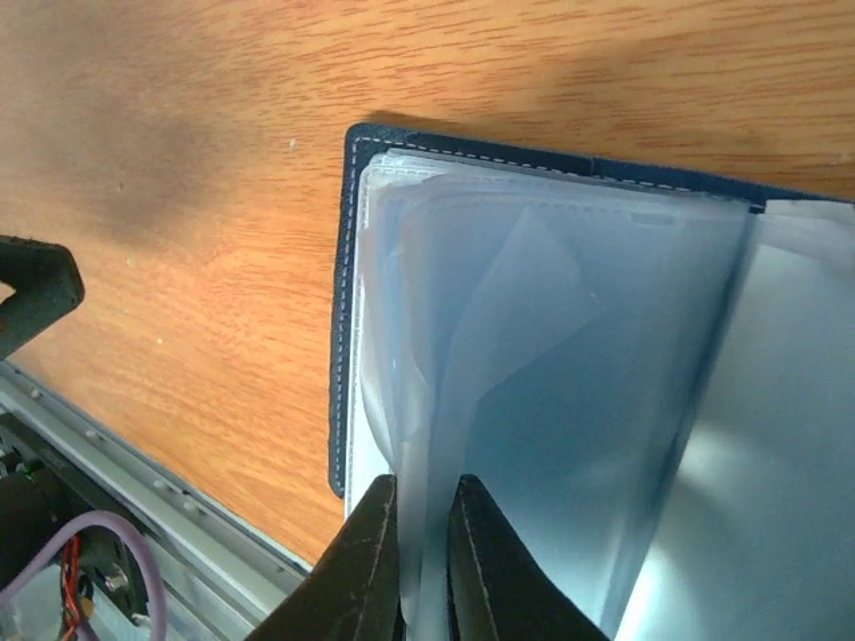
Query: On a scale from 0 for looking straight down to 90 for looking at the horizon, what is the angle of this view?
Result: 40 deg
